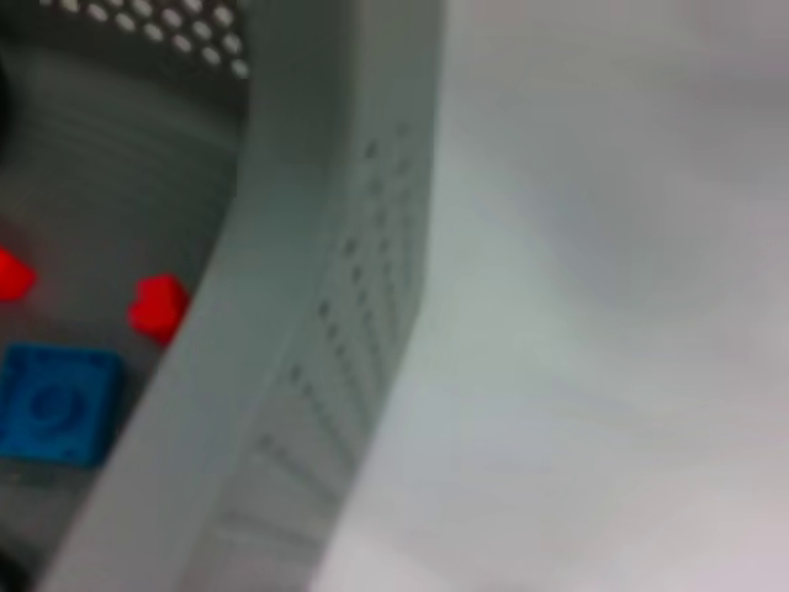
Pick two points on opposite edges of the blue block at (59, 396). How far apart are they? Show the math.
Real size ≈ 3.3 cm
Opposite edges: (51, 462), (66, 347)
Size in the image = √((66 − 51)² + (462 − 347)²) = 116 px
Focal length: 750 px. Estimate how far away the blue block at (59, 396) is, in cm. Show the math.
Depth = focal length × real size ÷ size in the image = 750 × 3.3 ÷ 116 = 21.3 cm
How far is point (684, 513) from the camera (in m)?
0.214
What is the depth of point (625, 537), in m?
0.213
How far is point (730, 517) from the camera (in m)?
0.214
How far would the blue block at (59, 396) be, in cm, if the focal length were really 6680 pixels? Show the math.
Depth = focal length × real size ÷ size in the image = 6680 × 3.3 ÷ 116 = 190.0 cm
